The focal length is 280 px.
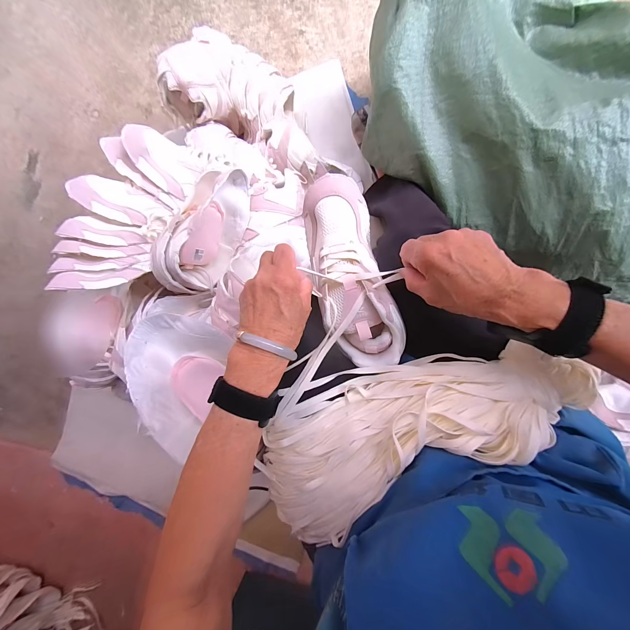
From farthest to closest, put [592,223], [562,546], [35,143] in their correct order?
1. [35,143]
2. [592,223]
3. [562,546]

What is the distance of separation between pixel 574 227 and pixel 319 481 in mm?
559

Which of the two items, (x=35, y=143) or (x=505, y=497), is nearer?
(x=505, y=497)

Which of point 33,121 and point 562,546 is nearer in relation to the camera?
point 562,546

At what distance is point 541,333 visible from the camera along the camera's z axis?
0.23m

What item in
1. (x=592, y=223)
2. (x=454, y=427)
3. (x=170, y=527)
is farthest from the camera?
(x=592, y=223)

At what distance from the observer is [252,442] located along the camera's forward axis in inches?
9.88

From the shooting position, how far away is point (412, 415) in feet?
1.00

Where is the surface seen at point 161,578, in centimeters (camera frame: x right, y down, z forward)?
(-11.7, 20.0, 21.1)

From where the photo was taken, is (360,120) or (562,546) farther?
(360,120)

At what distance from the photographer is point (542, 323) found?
213 millimetres

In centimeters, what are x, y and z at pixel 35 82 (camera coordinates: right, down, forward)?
(-100.4, -83.7, 100.1)

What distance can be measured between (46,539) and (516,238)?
1.51 meters

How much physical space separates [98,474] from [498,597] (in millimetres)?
1033

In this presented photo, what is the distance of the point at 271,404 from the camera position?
266 mm

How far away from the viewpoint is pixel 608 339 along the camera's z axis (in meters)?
0.20

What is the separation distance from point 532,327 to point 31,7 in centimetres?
183.1

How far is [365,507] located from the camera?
319mm

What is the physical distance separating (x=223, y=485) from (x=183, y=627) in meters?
0.09

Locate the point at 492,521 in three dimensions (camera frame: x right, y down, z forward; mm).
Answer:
(138, 161, 217)

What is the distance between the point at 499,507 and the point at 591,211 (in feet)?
1.56

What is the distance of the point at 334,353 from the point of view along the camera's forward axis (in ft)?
1.21

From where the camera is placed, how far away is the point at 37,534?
86.0cm
